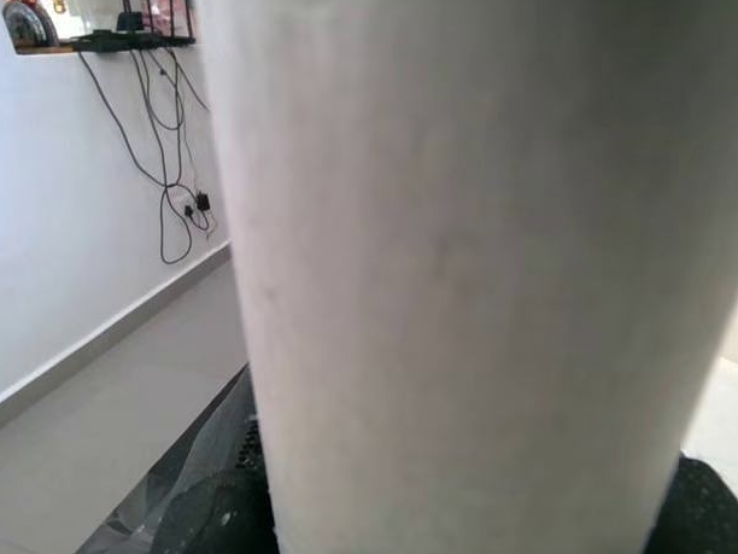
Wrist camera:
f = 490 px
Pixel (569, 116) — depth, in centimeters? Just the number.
4.0
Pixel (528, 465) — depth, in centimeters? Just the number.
5.4
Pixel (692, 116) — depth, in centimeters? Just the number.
4.2
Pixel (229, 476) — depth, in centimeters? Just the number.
6.4
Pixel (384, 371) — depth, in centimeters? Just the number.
5.1
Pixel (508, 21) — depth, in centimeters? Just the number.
3.9
